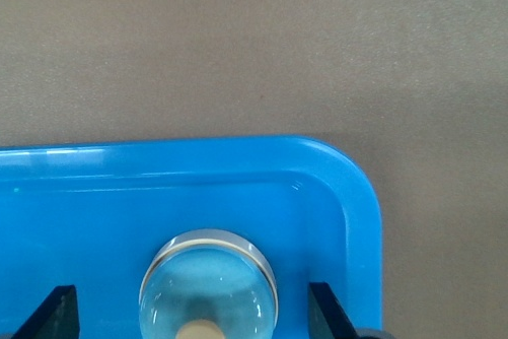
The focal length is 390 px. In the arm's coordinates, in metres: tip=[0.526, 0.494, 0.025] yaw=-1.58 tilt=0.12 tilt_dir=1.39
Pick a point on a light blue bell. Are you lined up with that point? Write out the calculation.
Light blue bell: pixel (209, 306)
Where the gripper would land: (192, 290)
Error right in the image ≈ 0.008 m
Error up in the image ≈ -0.001 m
Image right, in the arm's axes = (cos(yaw), sin(yaw)) = (cos(-1.58), sin(-1.58)) = (-0.009, -1.000)
Image up, in the arm's axes = (-sin(yaw), cos(yaw)) = (1.000, -0.009)
Move = error right × image right + error up × image up = 0.008 × (-0.009, -1.000) + (-0.001) × (1.000, -0.009) = (-0.001, -0.008) m
Goal = tip + move = (0.526, 0.494) + (-0.001, -0.008) = (0.525, 0.486) m
Distance to move = √((-0.001)² + (-0.008)²) = 0.008 m
Lined up (within 0.02 m)? 0.008 < 0.02, so yes
